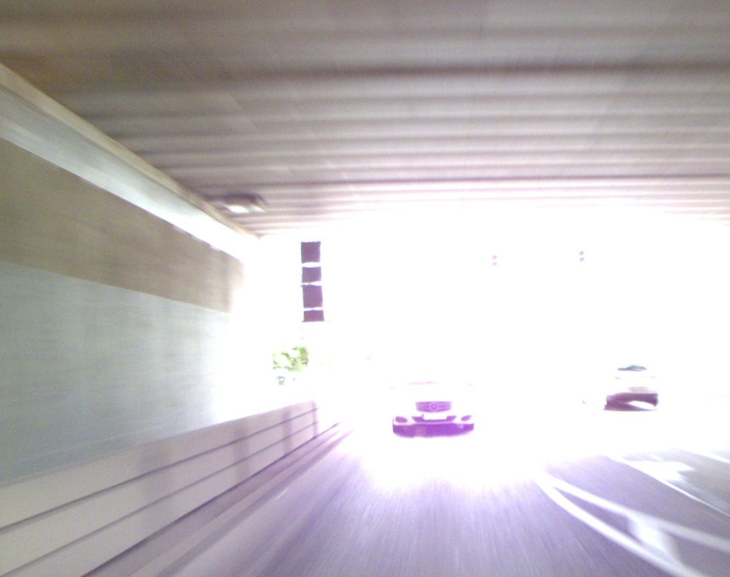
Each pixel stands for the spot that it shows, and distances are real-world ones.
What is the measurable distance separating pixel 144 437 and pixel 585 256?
17.7 metres

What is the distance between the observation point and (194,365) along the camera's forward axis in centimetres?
1182

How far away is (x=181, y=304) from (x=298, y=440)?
357 centimetres

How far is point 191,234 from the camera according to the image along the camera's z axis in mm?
12314

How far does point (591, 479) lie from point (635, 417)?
28.8 feet

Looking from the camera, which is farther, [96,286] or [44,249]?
[96,286]

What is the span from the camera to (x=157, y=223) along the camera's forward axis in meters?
11.0

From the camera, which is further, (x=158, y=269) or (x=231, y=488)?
(x=158, y=269)

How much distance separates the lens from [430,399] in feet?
41.4

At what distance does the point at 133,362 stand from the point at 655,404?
40.1ft

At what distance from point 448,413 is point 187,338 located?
17.6 feet

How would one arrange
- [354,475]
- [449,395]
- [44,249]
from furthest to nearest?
[449,395]
[354,475]
[44,249]

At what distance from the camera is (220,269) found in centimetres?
1368

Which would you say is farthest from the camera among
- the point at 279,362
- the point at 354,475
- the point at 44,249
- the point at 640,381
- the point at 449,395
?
the point at 279,362

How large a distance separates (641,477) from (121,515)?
6324 millimetres

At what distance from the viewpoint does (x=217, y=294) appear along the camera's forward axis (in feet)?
43.9

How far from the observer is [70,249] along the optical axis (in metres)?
8.49

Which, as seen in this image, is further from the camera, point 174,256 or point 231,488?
point 174,256

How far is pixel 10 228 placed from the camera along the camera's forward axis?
745 centimetres

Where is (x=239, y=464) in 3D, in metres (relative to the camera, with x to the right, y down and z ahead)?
(-1.43, 2.09, 7.01)

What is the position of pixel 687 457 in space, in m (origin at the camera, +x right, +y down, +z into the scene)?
(5.26, 2.73, 8.63)

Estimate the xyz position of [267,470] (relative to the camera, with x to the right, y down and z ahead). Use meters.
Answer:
(-1.30, 2.51, 8.06)

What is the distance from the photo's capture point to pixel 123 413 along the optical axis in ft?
30.2
